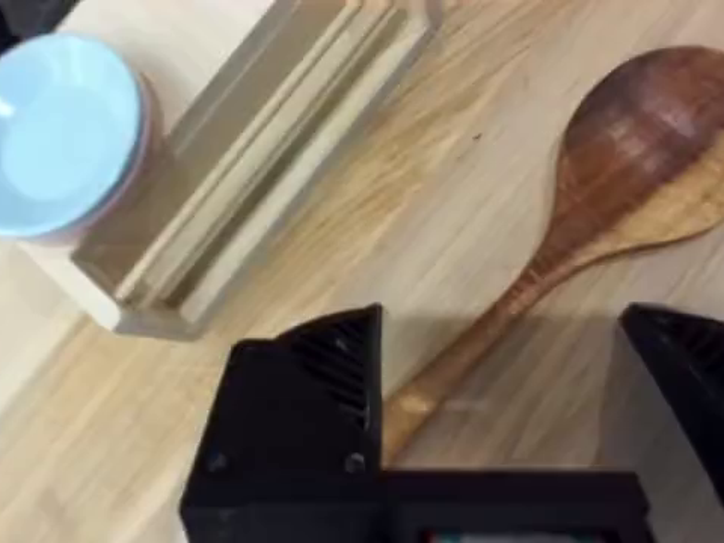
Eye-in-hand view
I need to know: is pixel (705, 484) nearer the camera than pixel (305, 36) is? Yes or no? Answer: Yes.
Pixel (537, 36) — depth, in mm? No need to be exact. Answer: About 236 mm.
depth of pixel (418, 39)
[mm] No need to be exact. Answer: About 240 mm.
